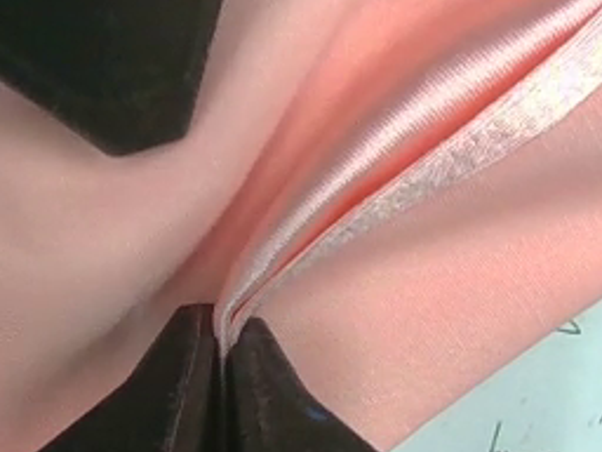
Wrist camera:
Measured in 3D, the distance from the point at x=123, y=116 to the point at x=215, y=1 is 0.018 m.
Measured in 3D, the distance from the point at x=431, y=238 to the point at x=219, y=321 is 0.044 m.
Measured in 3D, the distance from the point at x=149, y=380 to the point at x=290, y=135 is 0.052 m.
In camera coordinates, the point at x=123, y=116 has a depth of 0.111 m.
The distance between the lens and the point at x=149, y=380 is 0.109 m.
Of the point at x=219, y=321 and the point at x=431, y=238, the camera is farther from the point at x=431, y=238.
